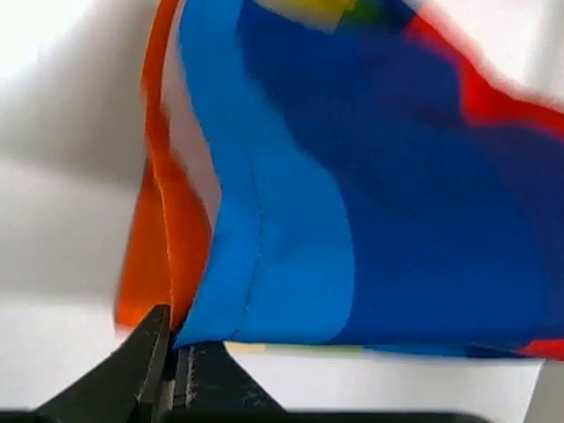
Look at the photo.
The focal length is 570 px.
(1) How far from the camera would you say pixel column 206, row 402 is?
[a] 8.1 cm [b] 17.1 cm [c] 36.2 cm [d] 76.8 cm
Solution: [a]
(2) How far from the camera would you say pixel column 6, row 253 is?
[a] 34.7 cm [b] 63.5 cm
Solution: [a]
(3) How far from the camera would you say pixel column 84, row 392 is?
[a] 16.7 cm [b] 8.2 cm
Solution: [b]
(4) How far from the camera would you say pixel column 10, row 394 is?
[a] 58.4 cm [b] 36.6 cm
Solution: [b]
(5) How far from the camera would you say pixel column 79, row 97 is?
[a] 35.6 cm [b] 18.7 cm [c] 9.8 cm [d] 5.2 cm
Solution: [a]
